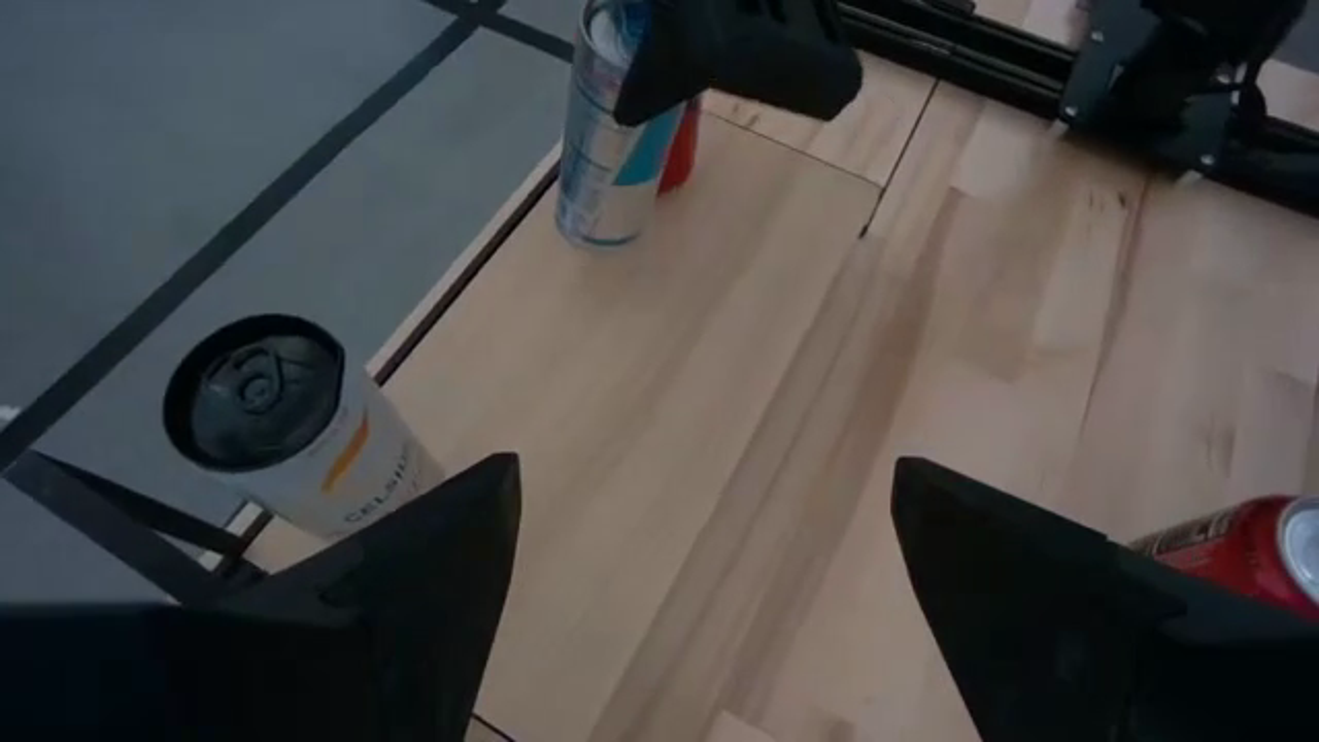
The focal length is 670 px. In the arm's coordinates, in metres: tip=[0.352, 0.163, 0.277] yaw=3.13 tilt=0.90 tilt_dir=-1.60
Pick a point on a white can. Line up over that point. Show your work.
White can: pixel (285, 423)
Where the gripper would land: (671, 697)
Offset right in the picture ≈ -0.124 m
Offset up in the picture ≈ 0.053 m
Picture right, in the arm's axes = (cos(yaw), sin(yaw)) = (cos(3.13), sin(3.13)) = (-1.000, 0.012)
Picture up, in the arm's axes = (-sin(yaw), cos(yaw)) = (-0.012, -1.000)
Move = offset right × picture right + offset up × picture up = -0.124 × (-1.000, 0.012) + 0.053 × (-0.012, -1.000) = (0.123, -0.054) m
Goal = tip + move = (0.352, 0.163) + (0.123, -0.054) = (0.475, 0.109) m
Length of the move = √(0.123² + (-0.054)²) = 0.134 m
Lined up before the move (within 0.02 m)? 0.134 ≥ 0.02, so no
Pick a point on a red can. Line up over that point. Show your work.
Red can: pixel (1247, 547)
Where the gripper would land: (671, 697)
Offset right in the picture ≈ 0.247 m
Offset up in the picture ≈ 0.048 m
Picture right, in the arm's axes = (cos(yaw), sin(yaw)) = (cos(3.13), sin(3.13)) = (-1.000, 0.012)
Picture up, in the arm's axes = (-sin(yaw), cos(yaw)) = (-0.012, -1.000)
Move = offset right × picture right + offset up × picture up = 0.247 × (-1.000, 0.012) + 0.048 × (-0.012, -1.000) = (-0.248, -0.045) m
Goal = tip + move = (0.352, 0.163) + (-0.248, -0.045) = (0.104, 0.118) m
Length of the move = √((-0.248)² + (-0.045)²) = 0.252 m
Lined up before the move (within 0.02 m)? 0.252 ≥ 0.02, so no
